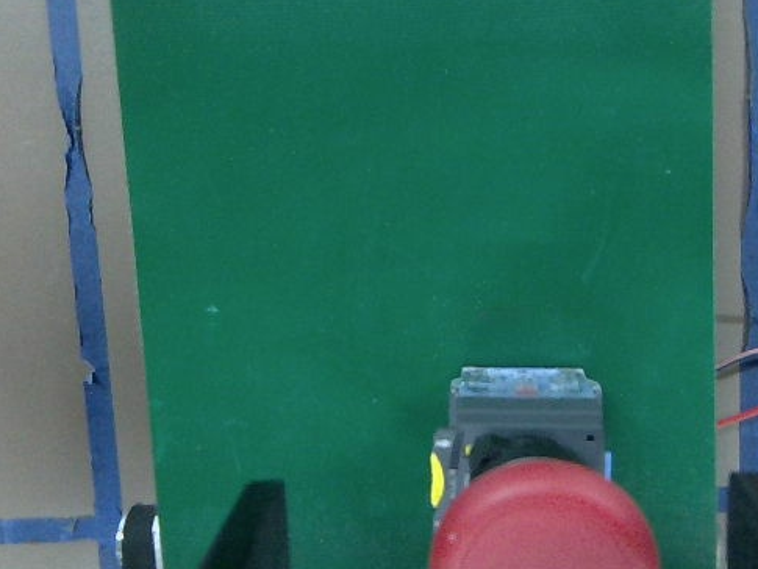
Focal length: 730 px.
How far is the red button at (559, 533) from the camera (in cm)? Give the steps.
Real size ≈ 4.3 cm
Edges: (436, 533), (650, 533)
Apparent size = 650 − 436 = 214 px
Depth = focal length × real size ÷ apparent size = 730 × 4.3 ÷ 214 = 14.7 cm
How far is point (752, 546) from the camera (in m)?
0.133
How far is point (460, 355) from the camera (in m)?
0.188
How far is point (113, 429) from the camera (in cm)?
26.5
